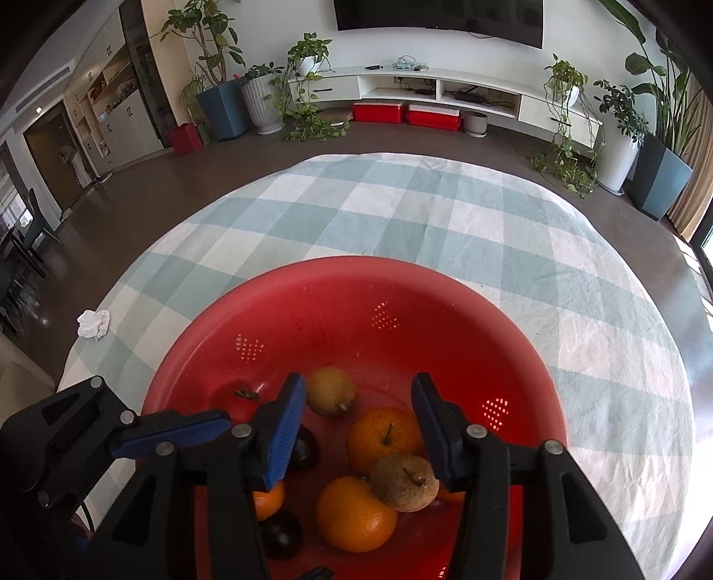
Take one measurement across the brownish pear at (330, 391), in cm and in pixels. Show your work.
Real span ≈ 2.6 cm
Opposite edges: (330, 367), (331, 415)
Apparent span = sqrt((331 - 330)^2 + (415 - 367)^2) = 48 px
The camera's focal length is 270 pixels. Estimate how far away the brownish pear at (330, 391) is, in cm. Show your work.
Distance from the camera = focal length * real span / apparent span = 270 * 2.6 / 48 = 14.6 cm
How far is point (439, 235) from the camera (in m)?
0.226
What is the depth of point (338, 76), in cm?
125.4
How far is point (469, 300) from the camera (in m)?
0.122
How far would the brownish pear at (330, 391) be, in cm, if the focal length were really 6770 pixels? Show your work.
Distance from the camera = focal length * real span / apparent span = 6770 * 2.6 / 48 = 366.7 cm
